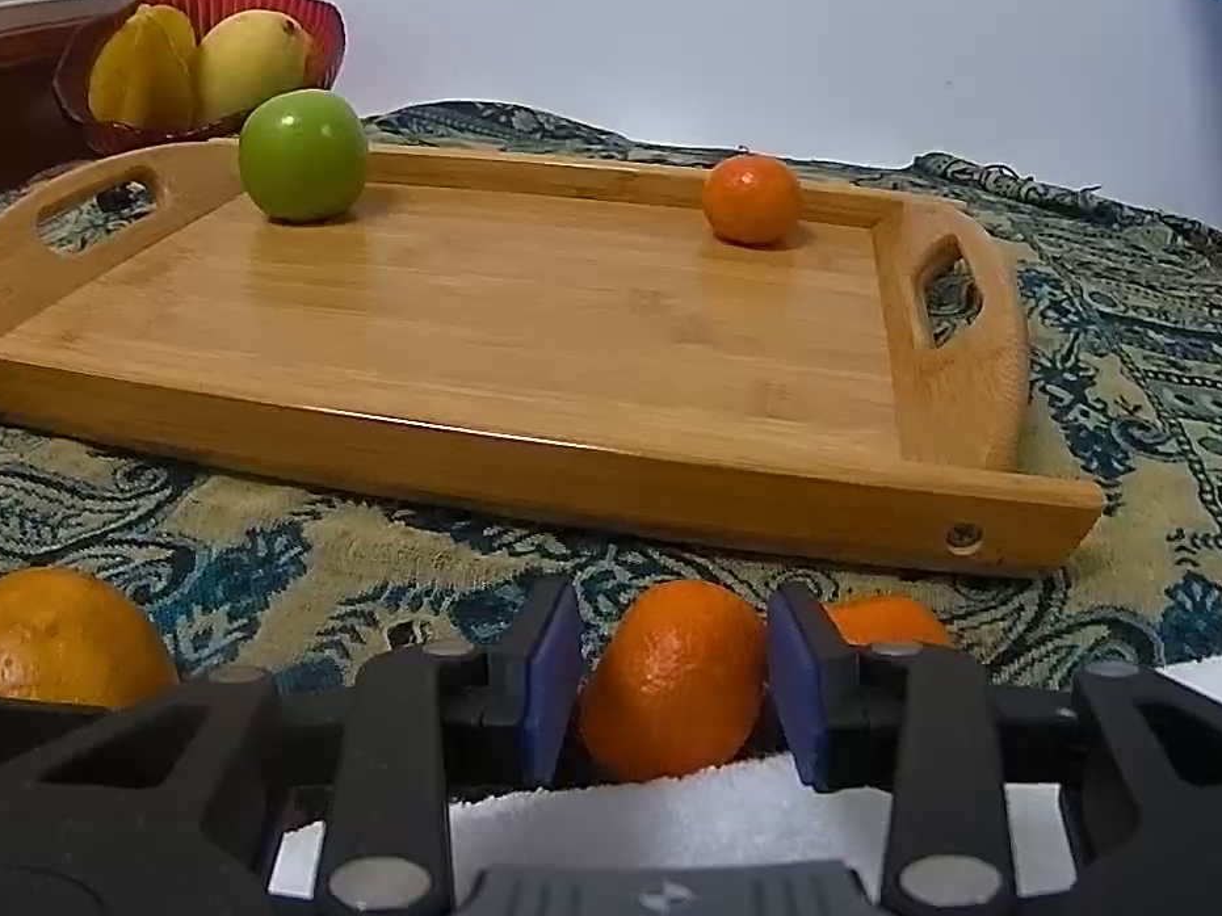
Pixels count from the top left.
> If the robot visits the green apple first and then the small tangerine seen at (751, 197), which way does it travel between them, right or left?
right
> Were this image turned on its side counterclockwise, would the green apple be shown below or above the small tangerine seen at (751, 197)?
below
